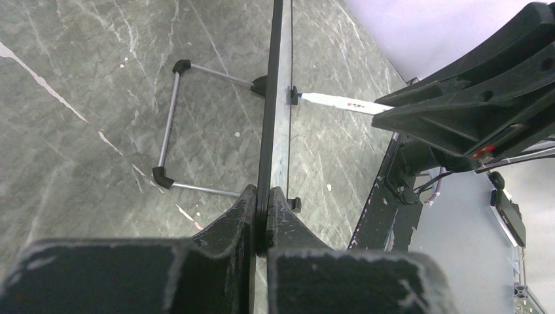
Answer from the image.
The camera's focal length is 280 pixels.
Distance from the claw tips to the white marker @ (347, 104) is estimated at 11.9 centimetres.
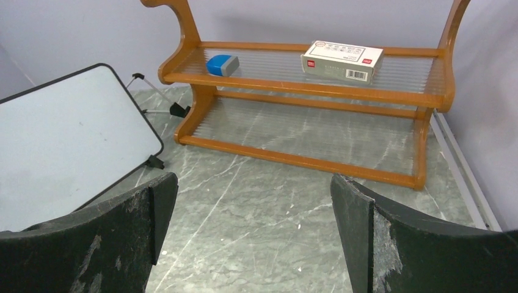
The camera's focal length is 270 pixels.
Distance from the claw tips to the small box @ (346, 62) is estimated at 31.5 centimetres.
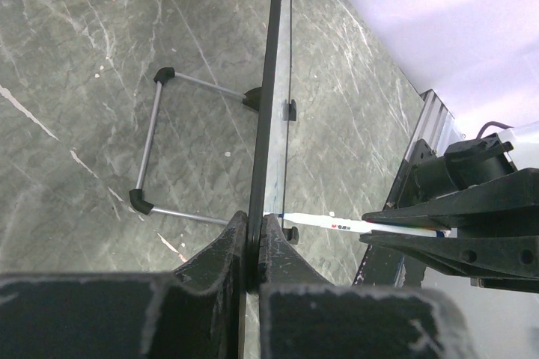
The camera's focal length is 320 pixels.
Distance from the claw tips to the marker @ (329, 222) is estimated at 11.5 centimetres.
